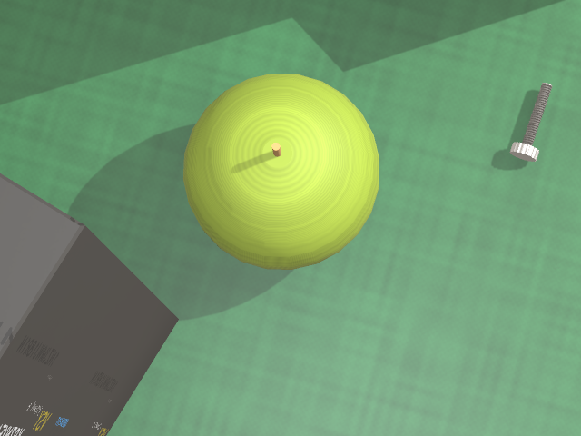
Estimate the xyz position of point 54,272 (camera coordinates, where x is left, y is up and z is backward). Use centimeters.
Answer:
(5.4, -1.2, -38.0)

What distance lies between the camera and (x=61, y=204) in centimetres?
59.0

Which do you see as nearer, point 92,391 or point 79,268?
point 79,268

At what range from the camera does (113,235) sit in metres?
0.588

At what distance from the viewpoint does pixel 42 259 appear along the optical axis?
38.0cm

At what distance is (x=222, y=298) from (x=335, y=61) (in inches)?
3.67

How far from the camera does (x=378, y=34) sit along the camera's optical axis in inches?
23.46

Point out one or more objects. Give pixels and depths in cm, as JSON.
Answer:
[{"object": "bolt", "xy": [532, 127], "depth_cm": 58.1}]

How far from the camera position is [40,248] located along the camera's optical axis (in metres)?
0.381

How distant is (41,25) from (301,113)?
12.1cm

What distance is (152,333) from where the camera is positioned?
54.7cm

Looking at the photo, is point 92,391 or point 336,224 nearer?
point 92,391

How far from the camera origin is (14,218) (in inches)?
15.04

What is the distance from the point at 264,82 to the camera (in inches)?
21.42

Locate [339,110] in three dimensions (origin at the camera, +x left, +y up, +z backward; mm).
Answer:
(-16, 35, -540)

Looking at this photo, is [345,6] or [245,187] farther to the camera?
[345,6]

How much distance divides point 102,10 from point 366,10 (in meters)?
0.095

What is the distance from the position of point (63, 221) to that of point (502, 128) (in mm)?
245
